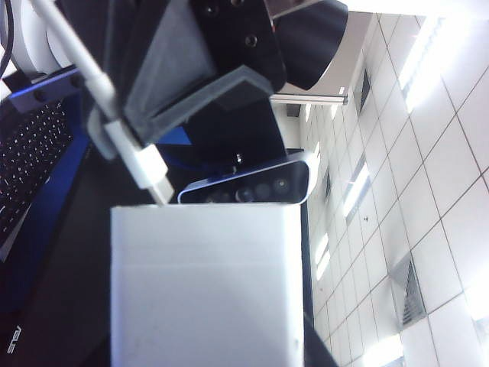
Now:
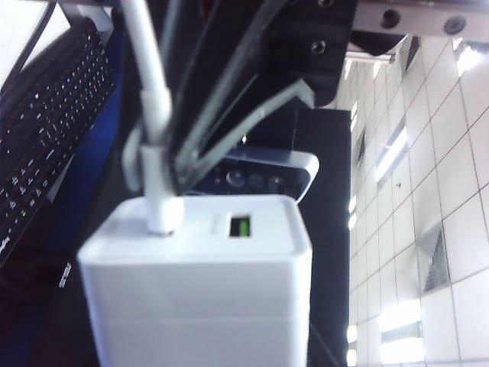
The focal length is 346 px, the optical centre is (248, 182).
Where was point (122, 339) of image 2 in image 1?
moved
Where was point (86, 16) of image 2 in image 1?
[41, 72]
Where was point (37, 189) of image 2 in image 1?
out of view
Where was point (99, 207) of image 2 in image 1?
[53, 262]
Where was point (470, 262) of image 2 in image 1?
[442, 290]
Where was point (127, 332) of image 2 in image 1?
moved
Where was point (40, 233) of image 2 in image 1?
out of view
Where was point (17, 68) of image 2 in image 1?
out of view
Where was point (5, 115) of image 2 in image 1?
out of view
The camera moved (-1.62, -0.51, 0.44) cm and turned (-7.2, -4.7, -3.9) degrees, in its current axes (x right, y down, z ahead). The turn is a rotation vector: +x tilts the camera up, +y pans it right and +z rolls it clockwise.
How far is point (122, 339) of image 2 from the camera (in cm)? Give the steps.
Match in image 1: it moved, so can't triangulate
Estimated depth ≈ 7.3 cm
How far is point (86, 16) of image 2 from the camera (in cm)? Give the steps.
Match in image 1: (41, 72)
Lens distortion: small
Corrected for the turn = (41, 72) rotated by (7.2, 4.7, 3.9) degrees = (78, 15)
Shift in x = 78 - 86 = -8 px, too small to triangulate
Estimated depth ≈ 65.6 cm
